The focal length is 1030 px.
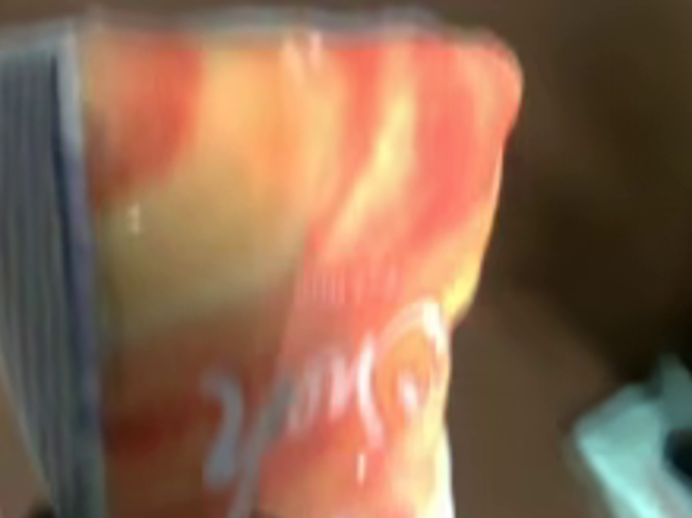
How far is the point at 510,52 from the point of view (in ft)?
1.79

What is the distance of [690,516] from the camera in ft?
1.69

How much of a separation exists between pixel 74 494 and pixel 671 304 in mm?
528

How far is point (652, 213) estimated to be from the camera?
0.58 m

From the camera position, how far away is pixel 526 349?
0.51m

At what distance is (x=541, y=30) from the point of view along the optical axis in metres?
0.56

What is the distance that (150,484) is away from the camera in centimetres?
7.9

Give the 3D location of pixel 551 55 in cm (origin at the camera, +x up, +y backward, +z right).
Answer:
(10.8, -56.3, 10.4)

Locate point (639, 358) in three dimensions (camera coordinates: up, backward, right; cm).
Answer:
(-4.9, -55.2, 14.3)

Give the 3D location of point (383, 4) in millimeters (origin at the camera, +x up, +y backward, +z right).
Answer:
(124, -506, 16)

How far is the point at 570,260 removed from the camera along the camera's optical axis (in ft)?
1.77

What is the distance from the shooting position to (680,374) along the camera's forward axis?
555 mm

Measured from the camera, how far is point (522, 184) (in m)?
0.53
